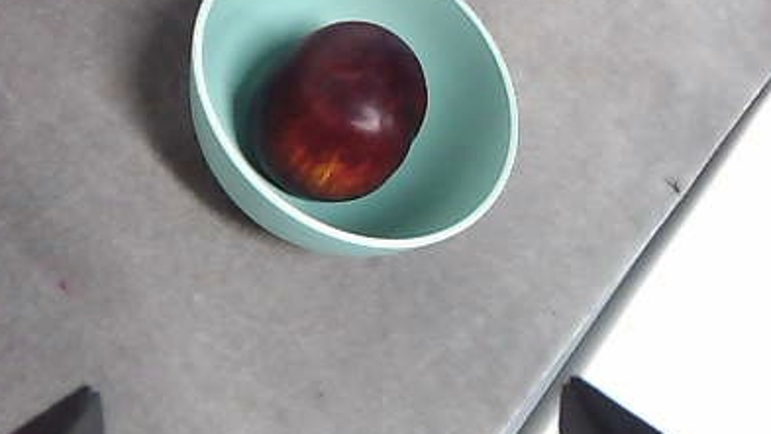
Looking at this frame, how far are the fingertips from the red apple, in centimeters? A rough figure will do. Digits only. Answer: 18
